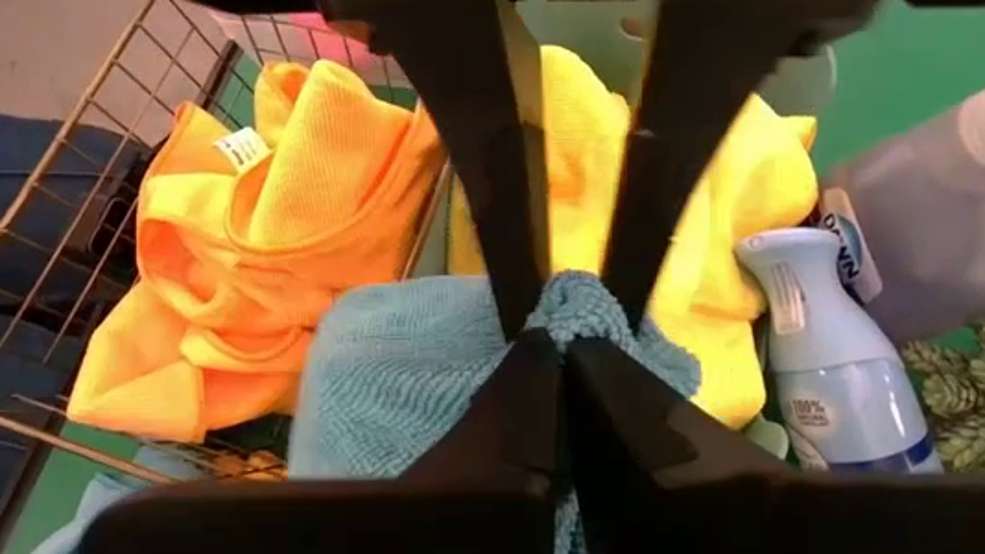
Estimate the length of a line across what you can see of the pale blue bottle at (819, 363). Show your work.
Actual size ≈ 5.3 cm
Edges: (776, 379), (887, 339)
Size in pixels = √((887 − 776)² + (379 − 339)²) = 118 px
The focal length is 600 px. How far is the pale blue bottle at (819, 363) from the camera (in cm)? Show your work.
Distance from the camera = focal length × actual size / size in pixels = 600 × 5.3 / 118 = 26.9 cm
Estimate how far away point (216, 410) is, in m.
0.328
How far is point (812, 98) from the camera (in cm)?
34.2
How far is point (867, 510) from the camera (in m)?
0.033
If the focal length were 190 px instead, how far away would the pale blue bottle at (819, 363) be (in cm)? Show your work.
Distance from the camera = focal length × actual size / size in pixels = 190 × 5.3 / 118 = 8.5 cm
